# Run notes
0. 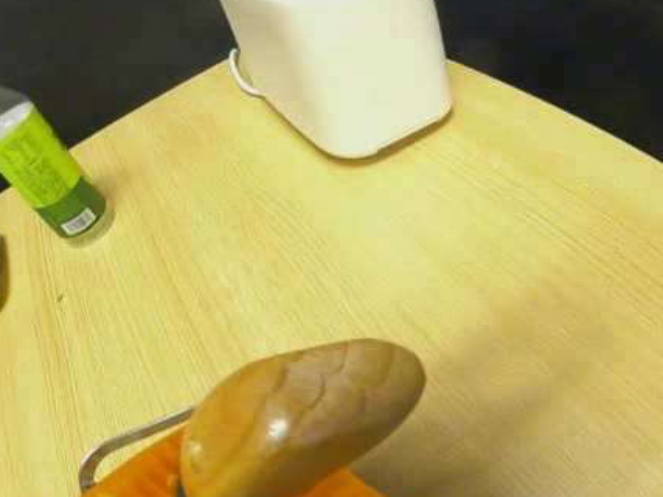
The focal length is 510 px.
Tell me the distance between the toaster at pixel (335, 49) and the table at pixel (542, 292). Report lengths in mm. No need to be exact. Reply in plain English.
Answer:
Just about 217 millimeters.
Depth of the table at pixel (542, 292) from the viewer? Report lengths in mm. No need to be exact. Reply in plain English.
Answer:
About 280 millimeters from the camera.
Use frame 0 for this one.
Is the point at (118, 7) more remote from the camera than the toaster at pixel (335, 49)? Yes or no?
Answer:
Yes
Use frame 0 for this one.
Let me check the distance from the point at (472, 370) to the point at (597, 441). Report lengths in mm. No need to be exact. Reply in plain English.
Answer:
~87 millimeters
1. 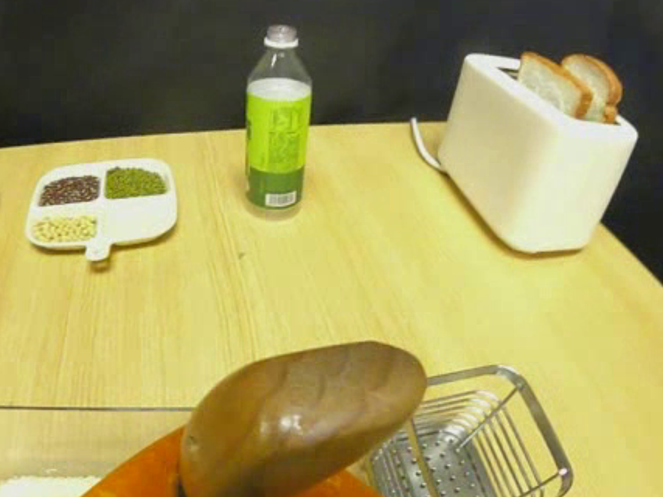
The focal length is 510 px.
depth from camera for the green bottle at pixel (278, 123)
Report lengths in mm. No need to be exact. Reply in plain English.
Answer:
It's about 441 millimeters away.
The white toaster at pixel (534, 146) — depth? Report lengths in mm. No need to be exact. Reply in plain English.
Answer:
441 millimeters.
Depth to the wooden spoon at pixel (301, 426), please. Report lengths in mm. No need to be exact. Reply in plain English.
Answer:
Maybe 81 millimeters.
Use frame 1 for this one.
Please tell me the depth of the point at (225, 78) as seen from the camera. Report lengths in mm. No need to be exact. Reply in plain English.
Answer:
That's 655 millimeters.
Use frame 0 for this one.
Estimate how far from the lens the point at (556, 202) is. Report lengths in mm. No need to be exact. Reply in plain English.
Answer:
About 321 millimeters.
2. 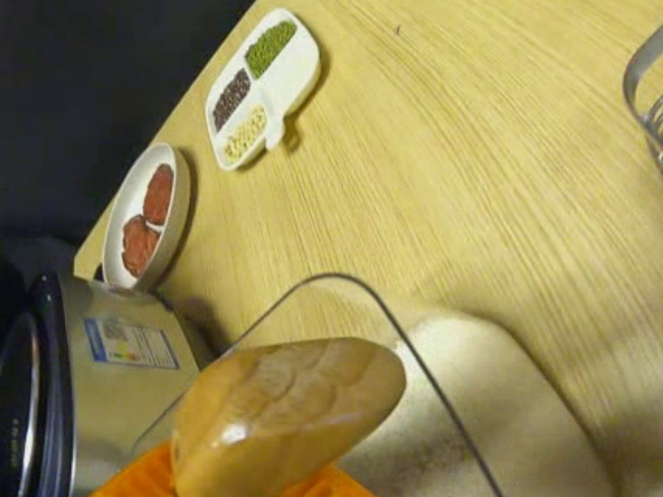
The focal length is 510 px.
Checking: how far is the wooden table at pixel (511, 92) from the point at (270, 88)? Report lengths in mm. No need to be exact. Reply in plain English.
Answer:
roughly 255 millimeters
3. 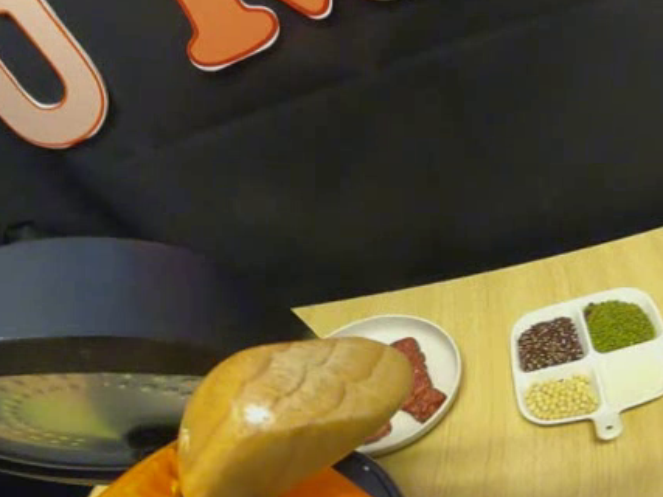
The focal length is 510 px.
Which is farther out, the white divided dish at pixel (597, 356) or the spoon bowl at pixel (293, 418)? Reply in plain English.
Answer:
The white divided dish is more distant.
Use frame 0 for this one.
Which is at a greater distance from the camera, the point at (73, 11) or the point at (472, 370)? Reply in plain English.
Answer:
The point at (73, 11), by depth.
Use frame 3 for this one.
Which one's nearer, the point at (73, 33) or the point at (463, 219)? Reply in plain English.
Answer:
The point at (73, 33) is closer.
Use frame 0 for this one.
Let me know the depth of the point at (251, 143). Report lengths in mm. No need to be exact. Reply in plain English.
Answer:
It's roughly 467 millimeters from the lens.
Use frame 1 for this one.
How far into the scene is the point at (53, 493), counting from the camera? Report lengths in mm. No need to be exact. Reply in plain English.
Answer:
Close to 236 millimeters.
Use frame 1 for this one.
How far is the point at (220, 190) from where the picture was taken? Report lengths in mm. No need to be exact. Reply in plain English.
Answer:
Maybe 551 millimeters.
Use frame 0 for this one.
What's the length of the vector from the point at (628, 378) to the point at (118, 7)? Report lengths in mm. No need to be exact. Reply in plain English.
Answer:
Roughly 671 millimeters.
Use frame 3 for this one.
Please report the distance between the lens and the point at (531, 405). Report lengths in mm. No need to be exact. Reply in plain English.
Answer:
I'd say 440 millimeters.
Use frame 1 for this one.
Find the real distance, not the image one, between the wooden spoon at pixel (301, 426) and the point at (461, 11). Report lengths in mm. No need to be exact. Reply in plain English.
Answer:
Approximately 776 millimeters.
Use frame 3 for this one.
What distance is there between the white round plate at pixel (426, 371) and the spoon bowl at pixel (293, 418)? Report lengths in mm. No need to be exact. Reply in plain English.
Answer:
They're about 483 millimeters apart.
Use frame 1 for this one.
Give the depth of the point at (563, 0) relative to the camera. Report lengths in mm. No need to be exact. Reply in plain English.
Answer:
Estimated at 704 millimeters.
